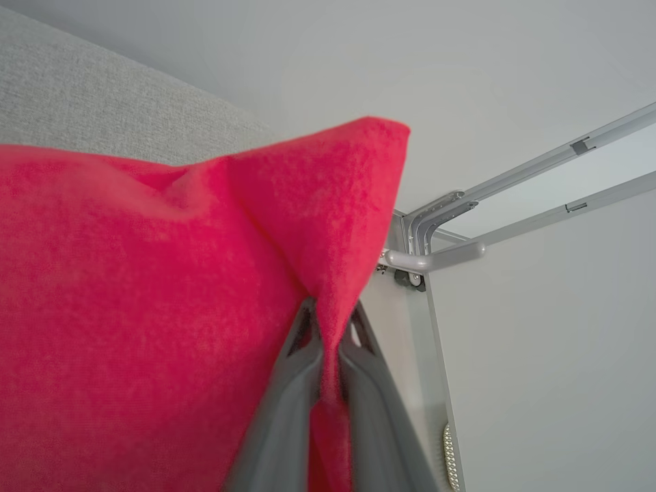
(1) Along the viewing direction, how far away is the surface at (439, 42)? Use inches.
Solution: about 19.5 inches
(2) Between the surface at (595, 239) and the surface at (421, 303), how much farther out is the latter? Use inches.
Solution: about 14.3 inches
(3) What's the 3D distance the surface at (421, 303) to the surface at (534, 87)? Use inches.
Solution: about 24.1 inches
